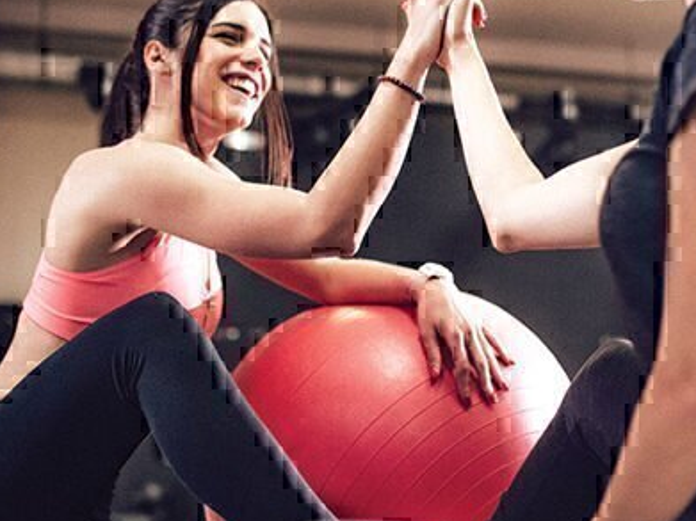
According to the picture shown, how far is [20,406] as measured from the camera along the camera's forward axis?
1629mm

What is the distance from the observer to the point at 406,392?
175cm

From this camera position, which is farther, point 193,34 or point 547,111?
point 547,111

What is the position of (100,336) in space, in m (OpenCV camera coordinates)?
(-0.32, 0.10, 1.59)

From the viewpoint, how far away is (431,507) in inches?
68.4

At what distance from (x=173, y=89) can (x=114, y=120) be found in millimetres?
165

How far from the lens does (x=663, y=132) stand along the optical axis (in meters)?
0.92

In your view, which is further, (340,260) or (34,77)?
(34,77)

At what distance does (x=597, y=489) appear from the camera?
4.76ft

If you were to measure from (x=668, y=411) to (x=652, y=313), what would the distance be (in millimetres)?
109

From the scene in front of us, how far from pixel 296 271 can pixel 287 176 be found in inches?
11.1

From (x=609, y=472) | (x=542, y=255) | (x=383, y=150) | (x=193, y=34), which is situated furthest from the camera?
(x=542, y=255)

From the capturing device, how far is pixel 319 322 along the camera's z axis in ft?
6.32

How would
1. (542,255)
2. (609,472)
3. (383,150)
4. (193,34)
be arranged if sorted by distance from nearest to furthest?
(609,472) < (383,150) < (193,34) < (542,255)

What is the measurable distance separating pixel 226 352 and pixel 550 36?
3.20m

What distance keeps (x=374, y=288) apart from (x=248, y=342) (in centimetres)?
486

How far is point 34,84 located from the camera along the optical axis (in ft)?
25.4

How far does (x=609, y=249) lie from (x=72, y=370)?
2.89 feet

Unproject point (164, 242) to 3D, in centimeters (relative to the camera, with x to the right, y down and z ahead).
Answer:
(-30, -3, 197)

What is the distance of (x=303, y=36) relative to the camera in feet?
26.8

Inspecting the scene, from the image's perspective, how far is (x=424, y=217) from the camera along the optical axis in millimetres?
7366

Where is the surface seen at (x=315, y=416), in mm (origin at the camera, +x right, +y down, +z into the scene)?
(-46, 231, 1767)

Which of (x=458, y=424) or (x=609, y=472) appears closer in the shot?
(x=609, y=472)
